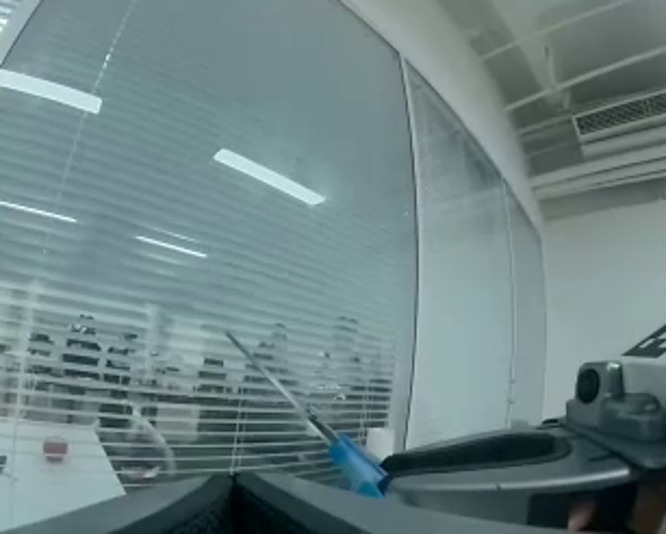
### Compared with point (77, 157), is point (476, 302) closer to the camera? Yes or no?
No

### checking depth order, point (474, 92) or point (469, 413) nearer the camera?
Point (469, 413)

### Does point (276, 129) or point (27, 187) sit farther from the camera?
Point (276, 129)

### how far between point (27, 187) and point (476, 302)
Around 145.0 centimeters

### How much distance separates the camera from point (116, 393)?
Around 36.3 centimeters

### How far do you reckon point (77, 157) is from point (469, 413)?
Around 144.1 centimeters

